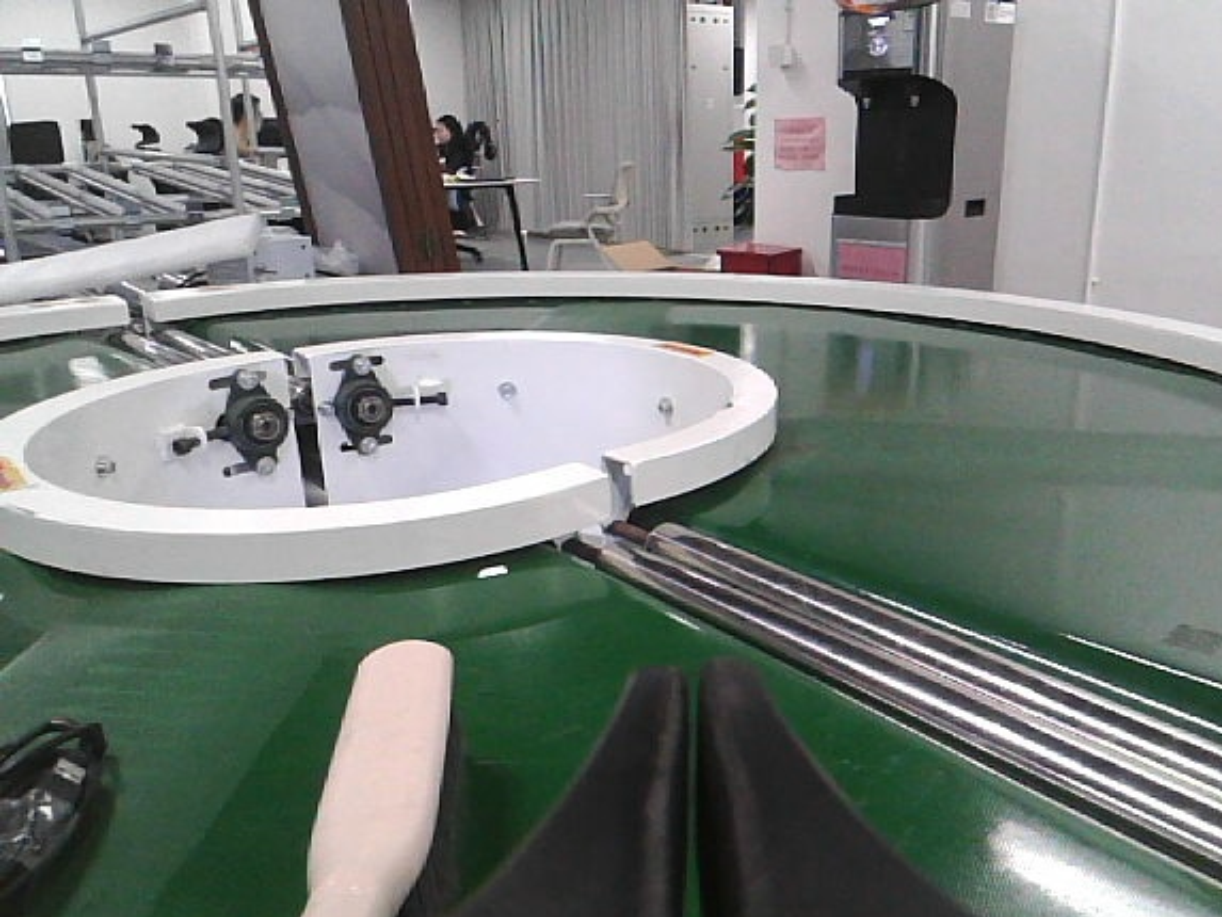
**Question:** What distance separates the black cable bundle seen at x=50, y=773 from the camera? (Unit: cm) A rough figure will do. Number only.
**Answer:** 41

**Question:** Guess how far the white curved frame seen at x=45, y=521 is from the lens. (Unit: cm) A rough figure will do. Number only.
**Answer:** 63

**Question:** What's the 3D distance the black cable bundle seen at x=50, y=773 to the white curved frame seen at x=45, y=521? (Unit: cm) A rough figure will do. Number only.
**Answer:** 27

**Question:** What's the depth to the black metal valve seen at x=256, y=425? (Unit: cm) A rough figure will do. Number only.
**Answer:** 102

